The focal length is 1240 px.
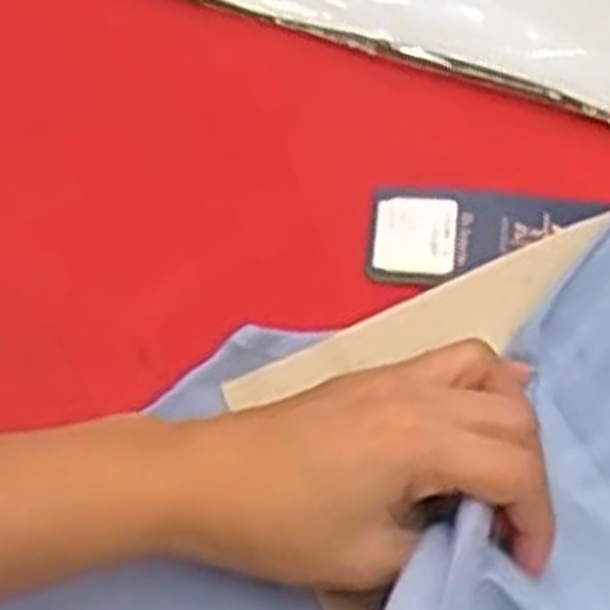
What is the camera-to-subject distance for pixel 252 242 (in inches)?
19.90

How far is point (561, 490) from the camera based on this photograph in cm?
43.6

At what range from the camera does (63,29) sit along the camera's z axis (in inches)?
22.89

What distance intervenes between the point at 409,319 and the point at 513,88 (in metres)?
0.118

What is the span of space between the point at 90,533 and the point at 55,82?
0.250 m

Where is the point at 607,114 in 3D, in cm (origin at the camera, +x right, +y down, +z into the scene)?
(13.0, -8.2, 51.9)

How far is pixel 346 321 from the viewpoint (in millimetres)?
490

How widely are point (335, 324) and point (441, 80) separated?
0.409 ft

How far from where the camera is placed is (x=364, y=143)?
525 mm

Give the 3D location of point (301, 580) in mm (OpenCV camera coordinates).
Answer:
(0, 87, 402)

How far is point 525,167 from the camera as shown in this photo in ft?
1.678

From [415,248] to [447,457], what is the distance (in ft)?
0.402

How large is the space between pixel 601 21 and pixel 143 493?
305 millimetres

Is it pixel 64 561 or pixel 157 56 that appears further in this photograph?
pixel 157 56

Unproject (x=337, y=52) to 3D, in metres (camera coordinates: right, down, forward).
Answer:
(0.014, -0.113, 0.549)

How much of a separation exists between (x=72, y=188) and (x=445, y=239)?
16.1 centimetres

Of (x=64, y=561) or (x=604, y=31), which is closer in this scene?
(x=64, y=561)

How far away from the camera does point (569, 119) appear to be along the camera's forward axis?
519 mm

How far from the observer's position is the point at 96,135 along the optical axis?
552mm

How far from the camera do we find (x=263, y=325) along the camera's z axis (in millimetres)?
481
